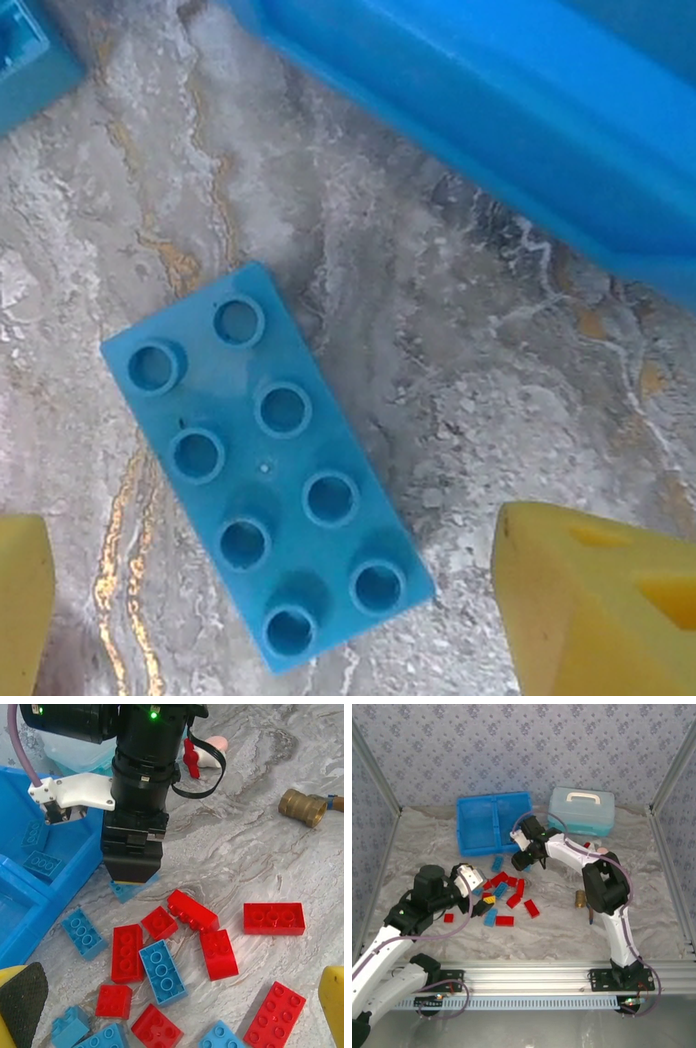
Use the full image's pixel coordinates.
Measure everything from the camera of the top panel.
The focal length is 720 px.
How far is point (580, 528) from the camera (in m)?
0.08
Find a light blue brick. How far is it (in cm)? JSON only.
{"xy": [265, 489], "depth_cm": 12.0}
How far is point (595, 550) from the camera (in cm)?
7.5
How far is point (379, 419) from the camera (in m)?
0.14
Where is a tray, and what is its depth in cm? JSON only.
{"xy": [500, 103], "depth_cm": 8.6}
